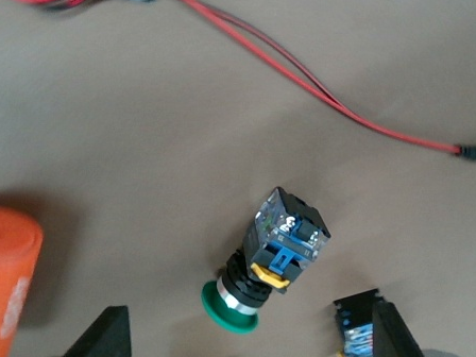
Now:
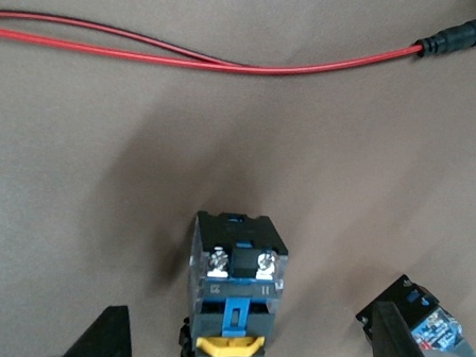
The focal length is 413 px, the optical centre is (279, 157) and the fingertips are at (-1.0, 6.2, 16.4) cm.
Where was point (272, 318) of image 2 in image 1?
[300, 272]
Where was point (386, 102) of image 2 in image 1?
[421, 173]
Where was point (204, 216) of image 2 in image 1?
[282, 191]
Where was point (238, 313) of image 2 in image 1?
[283, 259]
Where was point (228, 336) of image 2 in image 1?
[271, 270]
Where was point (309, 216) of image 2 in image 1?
[340, 221]
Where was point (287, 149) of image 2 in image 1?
[349, 173]
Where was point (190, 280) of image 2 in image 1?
[255, 227]
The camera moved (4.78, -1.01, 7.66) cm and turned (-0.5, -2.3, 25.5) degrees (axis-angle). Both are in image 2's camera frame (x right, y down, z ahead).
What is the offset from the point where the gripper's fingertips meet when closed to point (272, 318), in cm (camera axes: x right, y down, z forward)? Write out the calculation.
Same point in image 1: (300, 272)
Lens distortion: small
With the camera's turn undone = (300, 272) rotated by (0.5, 2.3, -25.5) degrees = (363, 245)
Parallax in x = 363 − 272 = 91 px
Pixels from centre = 363 − 279 = 84 px
Depth = (focal length × move right − pixels from centre × move ahead) / parallax = (413 × 4.78 − 84 × 7.66) / 91 = (1974.14 − 643.44) / 91 = 1330.7 / 91 = 14.6 cm
Right of the camera = (x − centre x) × depth / focal length = (272 − 279) × 14.6 / 413 = -0.2 cm
Down from the camera = (y − centre y) × depth / focal length = (318 − 157) × 14.6 / 413 = 5.7 cm
From the fingertips = (right, down, depth) − fingertips = (-0.2, 5.7, 14.6) − (-1.0, 6.2, 16.4) = (0.8, -0.5, -1.8) cm
Between the fingers? yes
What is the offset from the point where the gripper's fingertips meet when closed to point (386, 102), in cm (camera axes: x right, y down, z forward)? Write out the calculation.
Same point in image 1: (421, 173)
Lens distortion: small
With the camera's turn undone = (421, 173) rotated by (0.5, 2.3, -25.5) degrees = (431, 102)
Parallax in x = 431 − 386 = 45 px
Pixels from centre = 431 − 279 = 152 px
Depth = (focal length × move right − pixels from centre × move ahead) / parallax = (413 × 4.78 − 152 × 7.66) / 45 = (1974.14 − 1164.32) / 45 = 809.82 / 45 = 18.0 cm
Right of the camera = (x − centre x) × depth / focal length = (386 − 279) × 18.0 / 413 = 4.7 cm
Down from the camera = (y − centre y) × depth / focal length = (102 − 157) × 18.0 / 413 = -2.4 cm
From the fingertips = (right, down, depth) − fingertips = (4.7, -2.4, 18.0) − (-1.0, 6.2, 16.4) = (5.7, -8.6, 1.6) cm
Between the fingers? no
